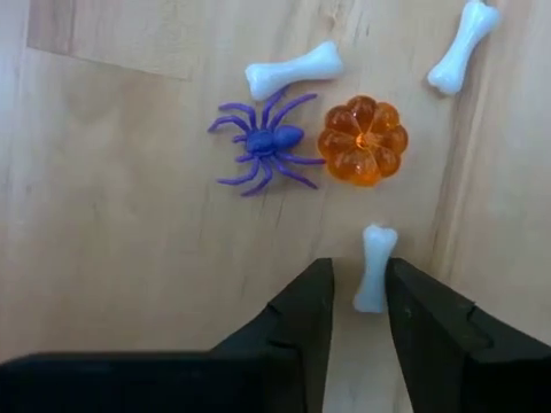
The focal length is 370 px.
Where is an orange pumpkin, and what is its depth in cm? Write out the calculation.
Pixel: (362, 141)
Edges: (349, 181), (376, 102)
Size in the image = sqrt((376 - 349)^2 + (181 - 102)^2) = 83 px
Actual size ≈ 2.3 cm
Depth = focal length * actual size / size in the image = 370 * 2.3 / 83 = 10.3 cm
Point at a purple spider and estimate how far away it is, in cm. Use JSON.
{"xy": [270, 139], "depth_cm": 9.8}
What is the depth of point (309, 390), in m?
0.07
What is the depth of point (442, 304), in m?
0.07
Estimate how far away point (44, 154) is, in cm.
9.8
